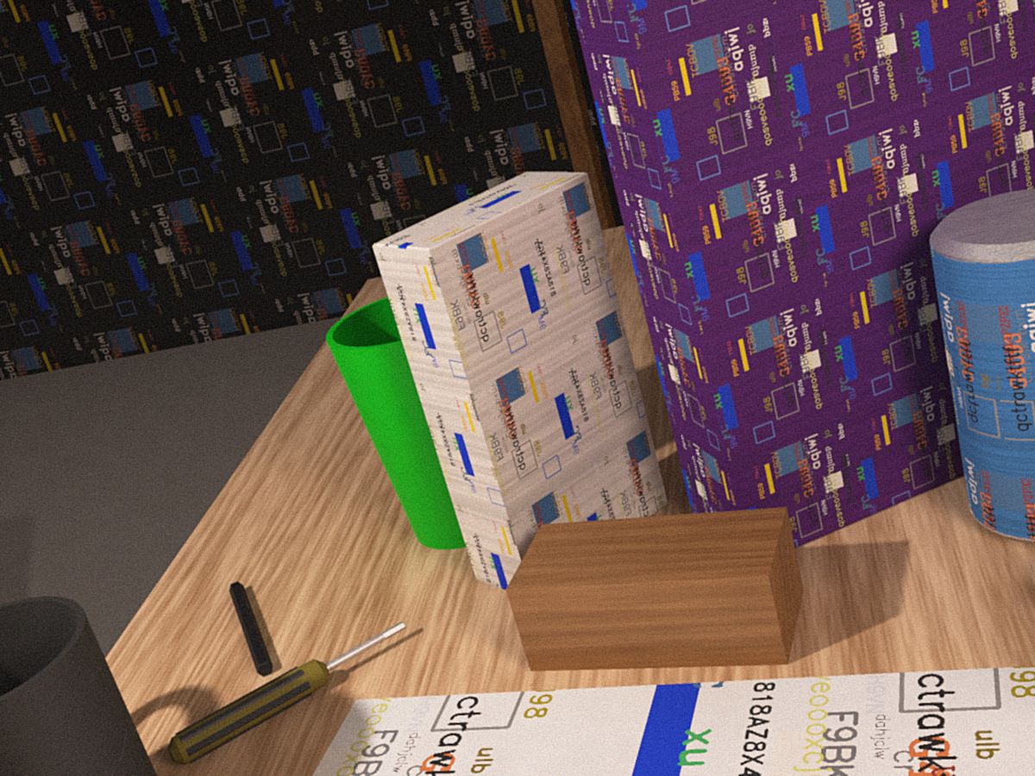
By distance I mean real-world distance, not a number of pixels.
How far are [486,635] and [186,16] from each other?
290.7 cm

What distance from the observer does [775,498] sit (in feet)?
1.781

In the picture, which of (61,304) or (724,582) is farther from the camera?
(61,304)

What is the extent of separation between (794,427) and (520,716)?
15.7 centimetres

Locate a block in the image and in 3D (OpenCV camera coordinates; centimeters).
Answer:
[659,592], at (5.1, 7.4, 48.7)

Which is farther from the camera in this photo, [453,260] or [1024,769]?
[453,260]

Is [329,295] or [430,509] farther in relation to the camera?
[329,295]

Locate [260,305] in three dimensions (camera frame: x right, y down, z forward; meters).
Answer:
(-0.659, -0.212, 3.468)

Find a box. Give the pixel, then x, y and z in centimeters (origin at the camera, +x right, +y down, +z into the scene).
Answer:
(523, 365), at (0.2, -0.9, 54.8)

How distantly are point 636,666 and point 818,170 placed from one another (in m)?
0.199

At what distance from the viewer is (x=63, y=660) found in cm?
43.9

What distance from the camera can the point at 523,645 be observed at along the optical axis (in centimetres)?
51.7

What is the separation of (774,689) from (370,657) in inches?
6.90

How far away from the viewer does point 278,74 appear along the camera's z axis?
3.200m

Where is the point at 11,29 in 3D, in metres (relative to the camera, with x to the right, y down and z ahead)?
(-1.229, -0.871, 3.279)

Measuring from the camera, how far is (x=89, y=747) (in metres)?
0.447

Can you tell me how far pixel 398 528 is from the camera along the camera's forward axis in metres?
0.665

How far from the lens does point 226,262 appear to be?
343.5cm

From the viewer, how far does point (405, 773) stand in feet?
1.584
